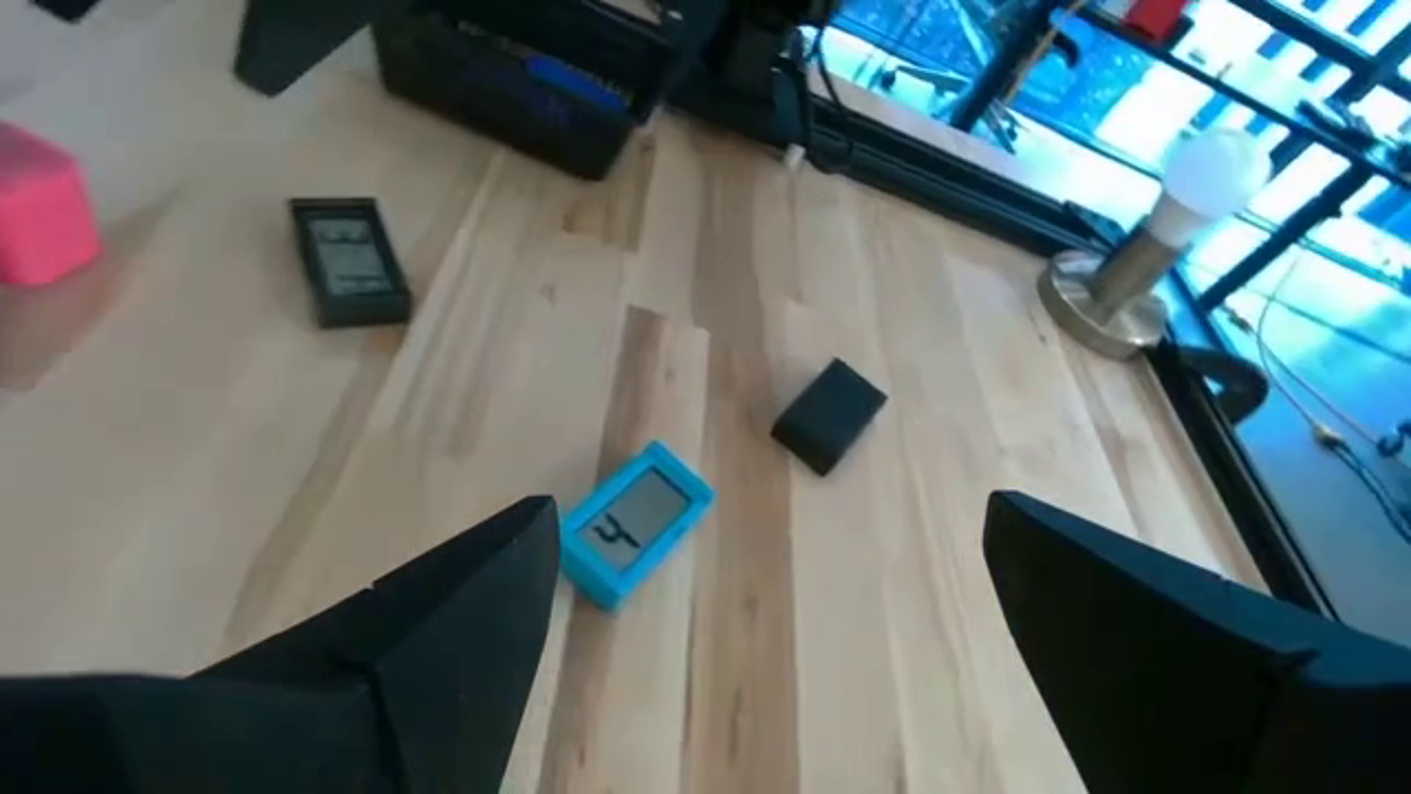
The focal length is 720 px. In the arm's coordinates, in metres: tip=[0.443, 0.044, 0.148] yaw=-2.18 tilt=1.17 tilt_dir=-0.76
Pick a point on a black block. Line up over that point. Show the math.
Black block: pixel (830, 411)
Where the gripper would land: below the image
Error right in the image: about 0.094 m
Error up in the image: about 0.176 m
Image right, in the arm's axes = (cos(yaw), sin(yaw)) = (cos(-2.18), sin(-2.18)) = (-0.572, -0.820)
Image up, in the arm's axes = (-sin(yaw), cos(yaw)) = (0.820, -0.572)
Move = error right * image right + error up * image up = 0.094 * (-0.572, -0.820) + 0.176 * (0.820, -0.572) = (0.091, -0.178) m
New position = tip + move = (0.443, 0.044) + (0.091, -0.178) = (0.534, -0.134) m
Distance to move = sqrt(0.091^2 + (-0.178)^2) = 0.200 m
Lined up before the move (within 0.02 m)? 0.200 >= 0.02, so no
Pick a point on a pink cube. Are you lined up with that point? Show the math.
Pink cube: pixel (51, 243)
Where the gripper would land: below the image
Error right in the image: about -0.211 m
Error up in the image: about 0.143 m
Image right, in the arm's axes = (cos(yaw), sin(yaw)) = (cos(-2.18), sin(-2.18)) = (-0.572, -0.820)
Image up, in the arm's axes = (-sin(yaw), cos(yaw)) = (0.820, -0.572)
Move = error right * image right + error up * image up = -0.211 * (-0.572, -0.820) + 0.143 * (0.820, -0.572) = (0.238, 0.091) m
New position = tip + move = (0.443, 0.044) + (0.238, 0.091) = (0.681, 0.135) m
Distance to move = sqrt(0.238^2 + 0.091^2) = 0.255 m
Lined up (within 0.02 m)? 0.255 >= 0.02, so no
